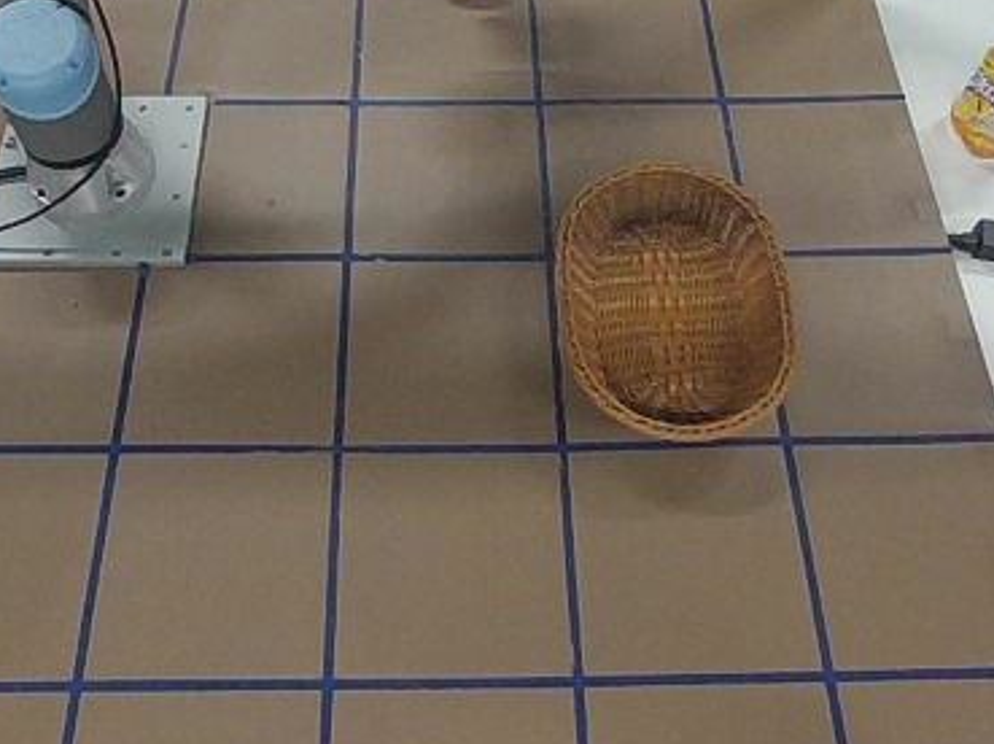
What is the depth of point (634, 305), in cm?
112.4
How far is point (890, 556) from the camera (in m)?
1.00
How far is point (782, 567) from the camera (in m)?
1.00
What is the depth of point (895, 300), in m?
1.15
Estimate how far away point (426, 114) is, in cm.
129.2
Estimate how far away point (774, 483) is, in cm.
103.8
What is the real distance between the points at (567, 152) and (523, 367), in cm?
30.9
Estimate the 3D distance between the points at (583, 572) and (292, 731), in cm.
31.7
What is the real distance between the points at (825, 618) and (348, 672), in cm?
46.6
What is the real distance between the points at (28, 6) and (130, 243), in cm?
28.3
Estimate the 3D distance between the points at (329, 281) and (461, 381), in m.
0.20
